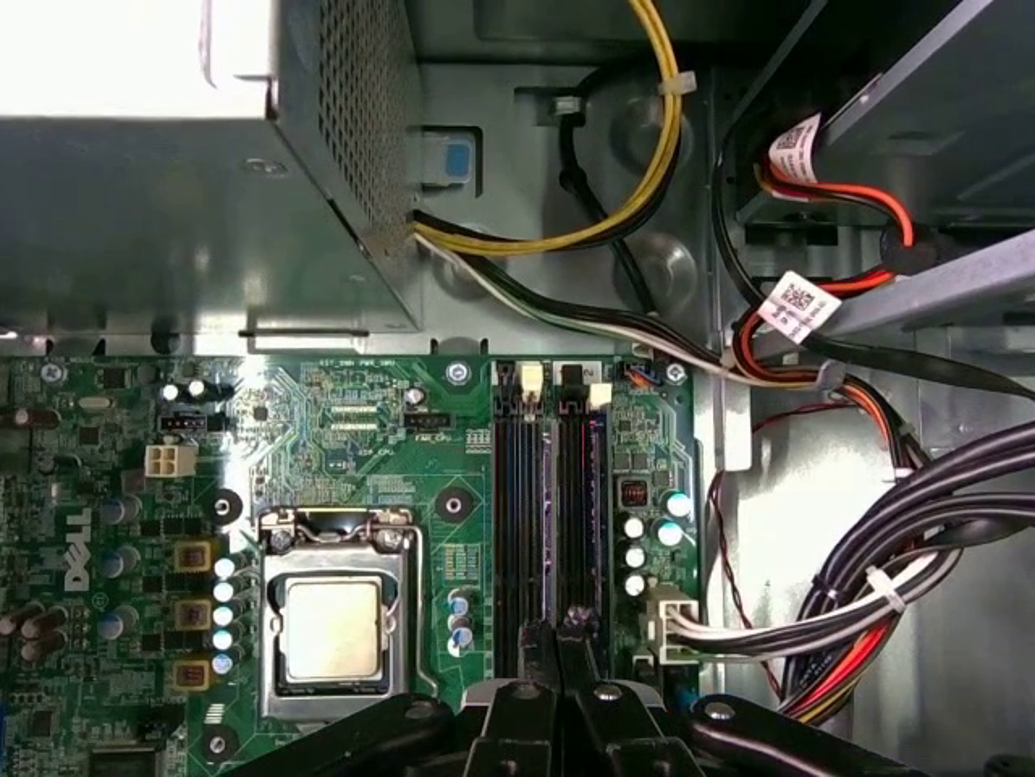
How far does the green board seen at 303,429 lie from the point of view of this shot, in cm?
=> 21cm.
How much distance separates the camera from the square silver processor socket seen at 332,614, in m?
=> 0.20m.
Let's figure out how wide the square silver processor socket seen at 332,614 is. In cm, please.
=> 3cm.
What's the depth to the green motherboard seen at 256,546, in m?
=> 0.21m.
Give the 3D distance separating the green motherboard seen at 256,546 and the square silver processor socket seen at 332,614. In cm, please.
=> 3cm.
